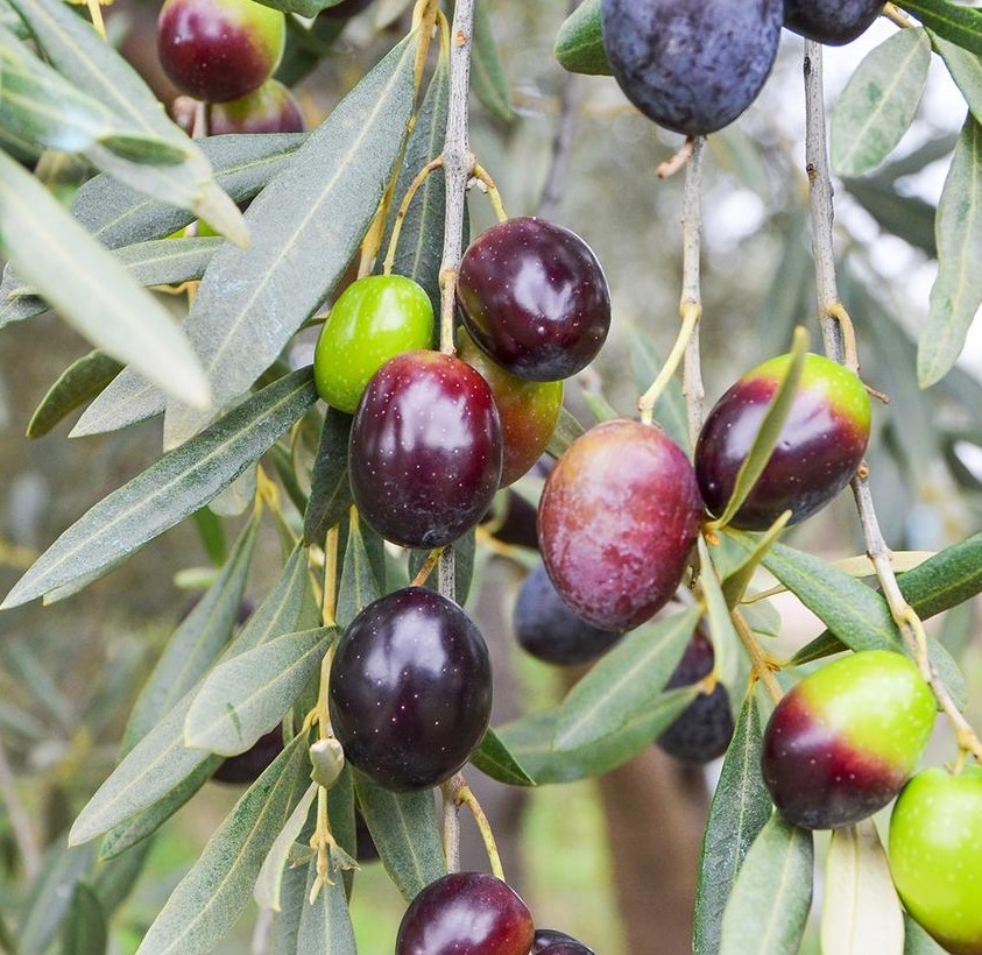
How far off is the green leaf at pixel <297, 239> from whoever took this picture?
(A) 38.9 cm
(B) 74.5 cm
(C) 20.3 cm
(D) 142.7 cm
C
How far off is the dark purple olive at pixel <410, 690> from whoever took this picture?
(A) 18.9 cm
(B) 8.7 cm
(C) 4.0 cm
A
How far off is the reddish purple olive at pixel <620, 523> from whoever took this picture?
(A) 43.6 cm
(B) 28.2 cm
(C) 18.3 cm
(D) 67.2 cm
C
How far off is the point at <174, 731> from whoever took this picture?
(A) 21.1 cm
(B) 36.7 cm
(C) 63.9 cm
A
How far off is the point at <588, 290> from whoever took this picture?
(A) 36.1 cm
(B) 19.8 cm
B
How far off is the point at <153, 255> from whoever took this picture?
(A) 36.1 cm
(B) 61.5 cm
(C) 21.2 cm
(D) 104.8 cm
C
